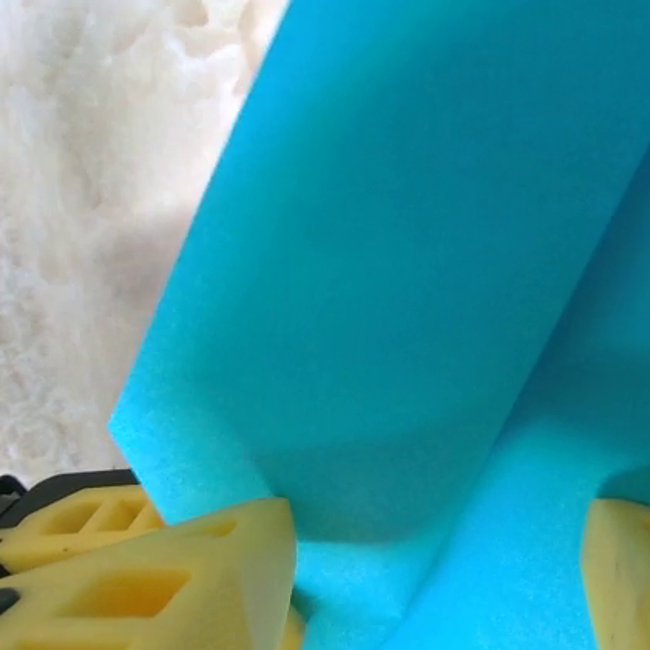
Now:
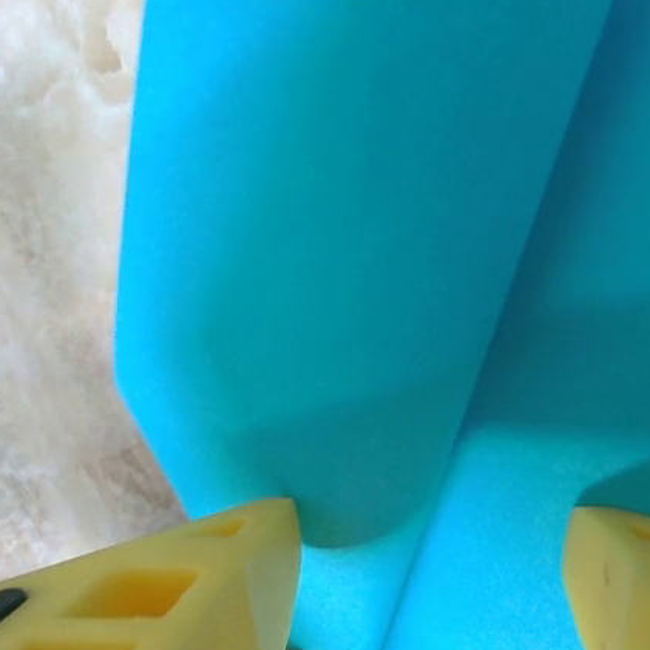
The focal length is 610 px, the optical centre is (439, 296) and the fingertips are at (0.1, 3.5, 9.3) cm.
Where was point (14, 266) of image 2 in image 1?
[83, 207]
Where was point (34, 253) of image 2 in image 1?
[102, 200]
